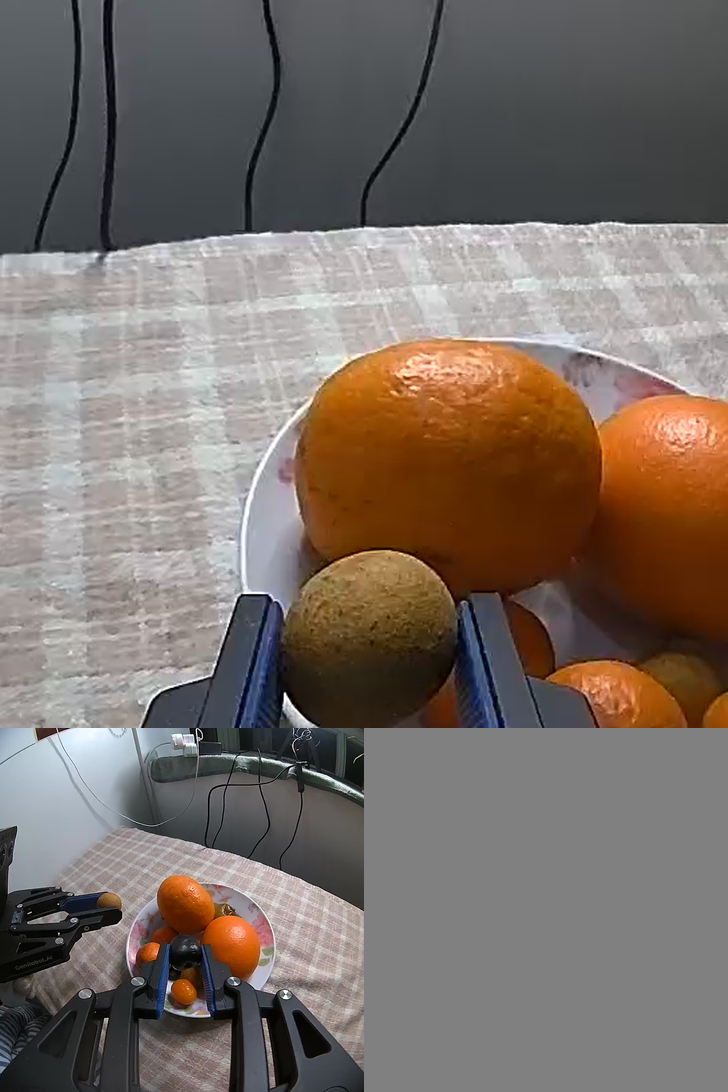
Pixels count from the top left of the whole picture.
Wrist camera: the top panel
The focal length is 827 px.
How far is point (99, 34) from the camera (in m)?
0.40
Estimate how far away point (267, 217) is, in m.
0.51
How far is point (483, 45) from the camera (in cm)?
46.5
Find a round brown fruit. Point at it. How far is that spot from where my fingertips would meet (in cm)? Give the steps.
Where the fingertips would meet: at (369, 622), depth ≈ 13.1 cm
Round brown fruit: at (369, 639), depth ≈ 10.7 cm
Ahead = object depth - fingertip depth = 10.7 - 13.1 = -2.4 cm
Right of the fingertips ≈ 0.0 cm
Down from the fingertips ≈ -0.4 cm
Total distance = sqrt(ahead^2 + right^2 + down^2) = sqrt((-2.4)^2 + 0.0^2 + (-0.4)^2) = 2.4 cm
